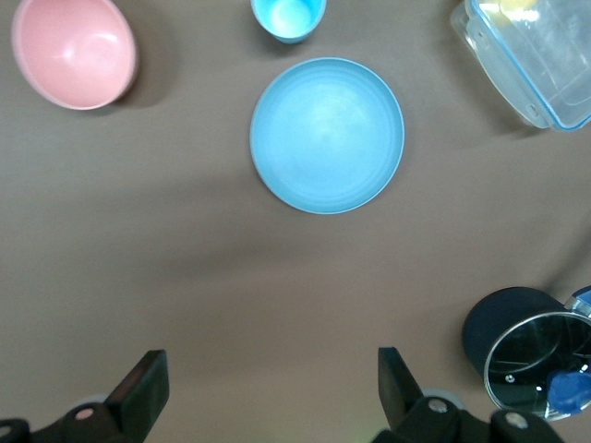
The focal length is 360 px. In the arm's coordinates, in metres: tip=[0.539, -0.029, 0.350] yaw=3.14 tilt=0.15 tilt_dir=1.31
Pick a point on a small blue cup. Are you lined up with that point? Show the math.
Small blue cup: pixel (290, 20)
Spot straight below the gripper: (296, 201)
Gap right in the picture ≈ -0.005 m
Gap up in the picture ≈ 0.233 m
Picture right, in the arm's axes = (cos(yaw), sin(yaw)) = (cos(3.14), sin(3.14)) = (-1.000, 0.002)
Picture up, in the arm's axes = (-sin(yaw), cos(yaw)) = (-0.002, -1.000)
Move = gap right × picture right + gap up × picture up = -0.005 × (-1.000, 0.002) + 0.233 × (-0.002, -1.000) = (0.005, -0.233) m
Goal = tip + move = (0.539, -0.029) + (0.005, -0.233) = (0.544, -0.262) m
Distance to move = √(0.005² + (-0.233)²) = 0.233 m
Lined up (within 0.02 m)? 0.233 ≥ 0.02, so no
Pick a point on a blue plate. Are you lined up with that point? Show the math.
Blue plate: pixel (327, 128)
Spot straight below the gripper: (296, 201)
Gap right in the picture ≈ 0.043 m
Gap up in the picture ≈ 0.099 m
Picture right, in the arm's axes = (cos(yaw), sin(yaw)) = (cos(3.14), sin(3.14)) = (-1.000, 0.002)
Picture up, in the arm's axes = (-sin(yaw), cos(yaw)) = (-0.002, -1.000)
Move = gap right × picture right + gap up × picture up = 0.043 × (-1.000, 0.002) + 0.099 × (-0.002, -1.000) = (-0.043, -0.099) m
Goal = tip + move = (0.539, -0.029) + (-0.043, -0.099) = (0.496, -0.128) m
Distance to move = √((-0.043)² + (-0.099)²) = 0.108 m
Lined up (within 0.02 m)? 0.108 ≥ 0.02, so no
